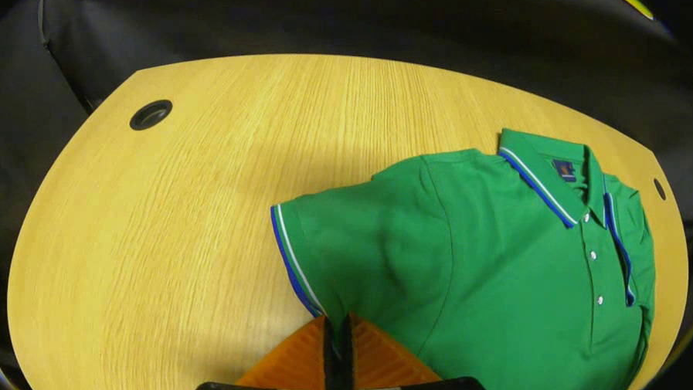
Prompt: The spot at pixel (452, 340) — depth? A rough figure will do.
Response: 11cm

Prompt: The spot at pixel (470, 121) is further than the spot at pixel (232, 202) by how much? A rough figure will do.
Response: 6cm

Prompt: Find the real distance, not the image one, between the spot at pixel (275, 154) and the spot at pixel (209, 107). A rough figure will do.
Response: 10cm

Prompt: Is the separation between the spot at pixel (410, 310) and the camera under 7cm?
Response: no

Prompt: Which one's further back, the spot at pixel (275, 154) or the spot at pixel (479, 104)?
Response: the spot at pixel (479, 104)

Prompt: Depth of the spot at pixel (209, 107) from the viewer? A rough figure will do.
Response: 19cm

